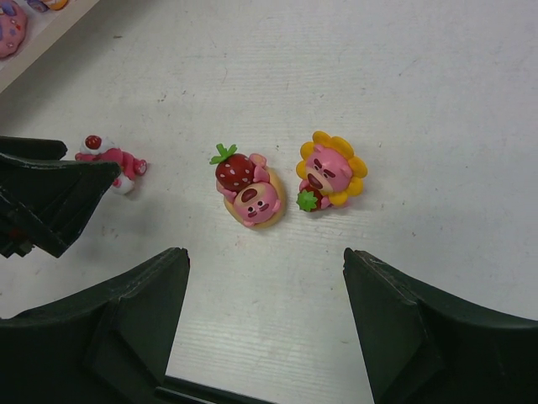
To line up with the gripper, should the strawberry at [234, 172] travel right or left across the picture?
Right.
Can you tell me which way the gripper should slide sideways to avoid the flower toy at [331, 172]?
Left.
